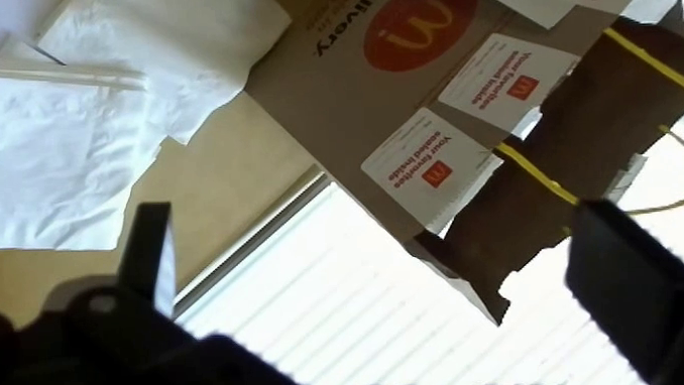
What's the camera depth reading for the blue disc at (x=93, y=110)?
I can't find the blue disc in this picture.
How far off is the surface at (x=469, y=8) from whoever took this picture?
53.9 centimeters
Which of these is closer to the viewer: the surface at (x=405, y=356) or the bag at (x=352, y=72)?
the bag at (x=352, y=72)
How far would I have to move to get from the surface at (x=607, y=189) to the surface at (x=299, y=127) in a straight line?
22.0 centimeters
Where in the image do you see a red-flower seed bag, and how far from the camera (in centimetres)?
I can't spot any red-flower seed bag.
